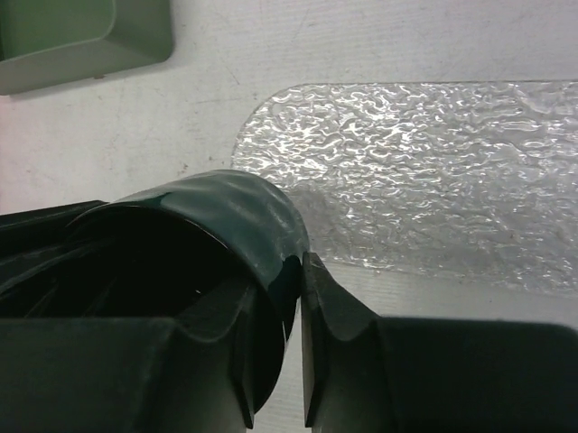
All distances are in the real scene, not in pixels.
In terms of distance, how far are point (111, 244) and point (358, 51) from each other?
184mm

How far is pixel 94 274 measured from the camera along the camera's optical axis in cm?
13.0

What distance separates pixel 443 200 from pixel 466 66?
0.08 meters

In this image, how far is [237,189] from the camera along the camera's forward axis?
14.3cm

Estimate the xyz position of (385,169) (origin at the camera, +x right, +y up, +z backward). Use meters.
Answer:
(0.062, 0.029, -0.224)

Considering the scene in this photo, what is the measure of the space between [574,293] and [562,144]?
0.272 ft

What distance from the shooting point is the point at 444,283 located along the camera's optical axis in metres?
0.22

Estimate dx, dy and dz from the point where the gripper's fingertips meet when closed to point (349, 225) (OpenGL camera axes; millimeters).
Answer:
(44, 12, -86)

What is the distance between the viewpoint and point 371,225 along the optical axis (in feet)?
0.76

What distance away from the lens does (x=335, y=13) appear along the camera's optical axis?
0.23m

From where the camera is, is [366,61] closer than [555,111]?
No

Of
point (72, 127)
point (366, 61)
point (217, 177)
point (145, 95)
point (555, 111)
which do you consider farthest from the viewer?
point (72, 127)

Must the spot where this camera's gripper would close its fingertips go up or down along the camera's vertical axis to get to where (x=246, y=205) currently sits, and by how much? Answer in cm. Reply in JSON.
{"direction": "up", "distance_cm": 2.2}

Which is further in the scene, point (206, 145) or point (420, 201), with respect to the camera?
point (206, 145)

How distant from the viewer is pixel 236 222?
4.58 inches

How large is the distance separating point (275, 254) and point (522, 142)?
0.541 feet

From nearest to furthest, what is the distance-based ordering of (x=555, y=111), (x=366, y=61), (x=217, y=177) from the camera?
(x=217, y=177) → (x=555, y=111) → (x=366, y=61)

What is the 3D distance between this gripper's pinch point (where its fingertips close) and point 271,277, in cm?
3.7

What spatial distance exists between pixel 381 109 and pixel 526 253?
0.12 metres

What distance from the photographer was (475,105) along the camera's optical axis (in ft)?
0.67

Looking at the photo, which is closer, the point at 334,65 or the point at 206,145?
the point at 334,65

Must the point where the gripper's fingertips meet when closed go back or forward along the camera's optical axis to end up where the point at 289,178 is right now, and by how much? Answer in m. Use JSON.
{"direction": "forward", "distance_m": 0.097}

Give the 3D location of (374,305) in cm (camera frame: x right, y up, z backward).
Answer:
(5.8, -6.0, -23.5)

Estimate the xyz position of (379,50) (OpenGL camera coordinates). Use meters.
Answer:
(0.057, 0.102, -0.219)

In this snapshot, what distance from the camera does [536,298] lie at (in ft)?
0.66

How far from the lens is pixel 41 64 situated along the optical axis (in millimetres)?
258

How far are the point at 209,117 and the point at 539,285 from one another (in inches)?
9.47
